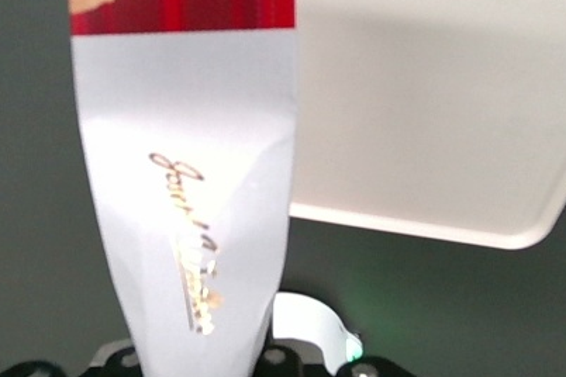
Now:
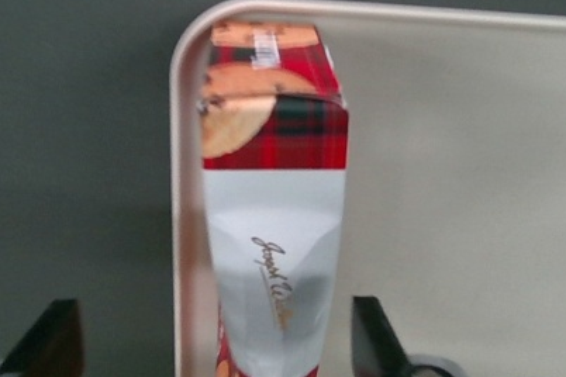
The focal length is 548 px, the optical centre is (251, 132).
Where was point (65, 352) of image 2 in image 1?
on the gripper
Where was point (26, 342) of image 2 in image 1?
on the gripper
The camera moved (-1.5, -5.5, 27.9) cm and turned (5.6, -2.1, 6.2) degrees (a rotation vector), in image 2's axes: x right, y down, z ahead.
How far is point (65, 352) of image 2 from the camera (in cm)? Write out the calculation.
Match in image 1: it moves with the camera, so can't triangulate
Depth ≈ 14.1 cm
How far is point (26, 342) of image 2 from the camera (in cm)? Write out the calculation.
Match in image 1: it moves with the camera, so can't triangulate
Depth ≈ 12.7 cm
